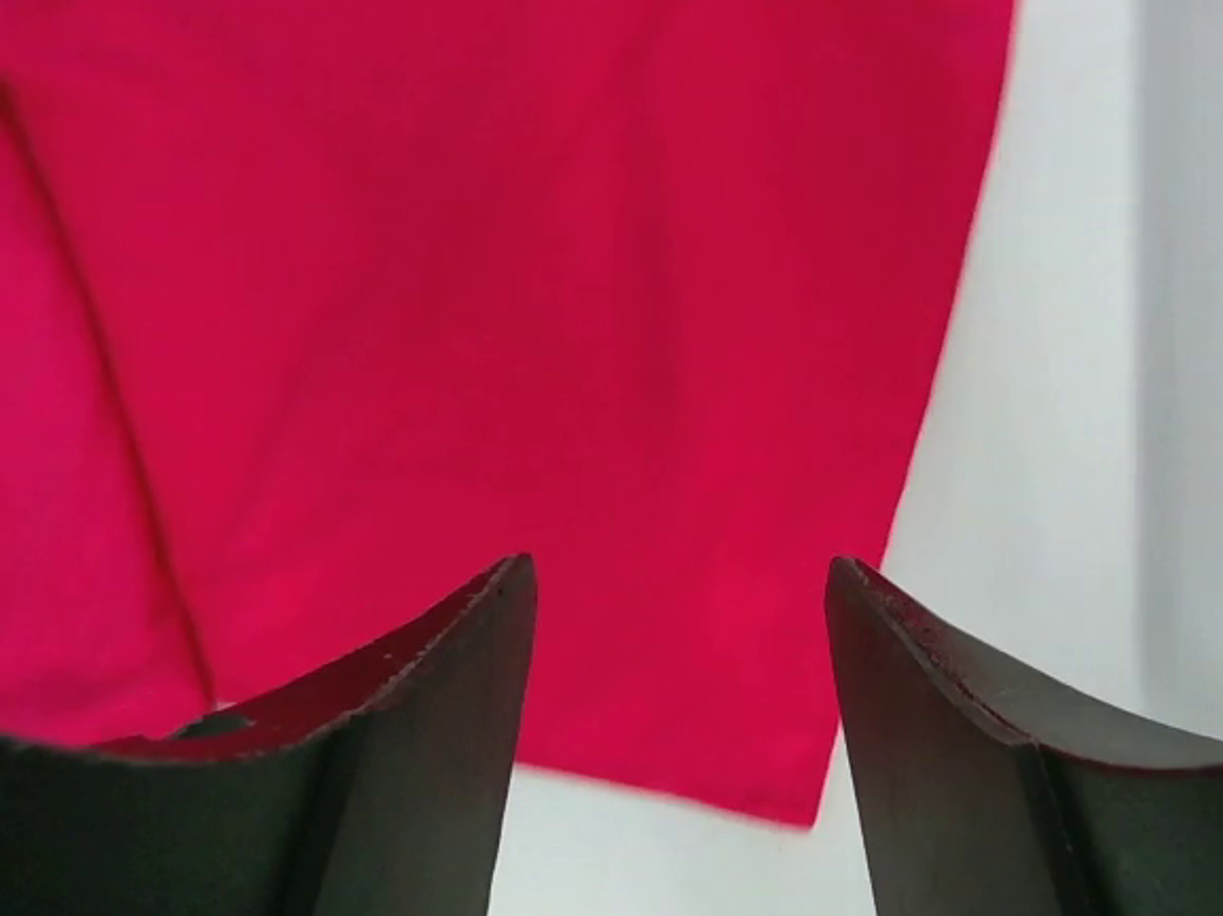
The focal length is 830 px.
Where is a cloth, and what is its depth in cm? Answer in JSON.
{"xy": [472, 263], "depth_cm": 31.4}
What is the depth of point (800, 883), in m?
0.35
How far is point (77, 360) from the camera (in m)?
0.33
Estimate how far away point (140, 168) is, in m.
0.32
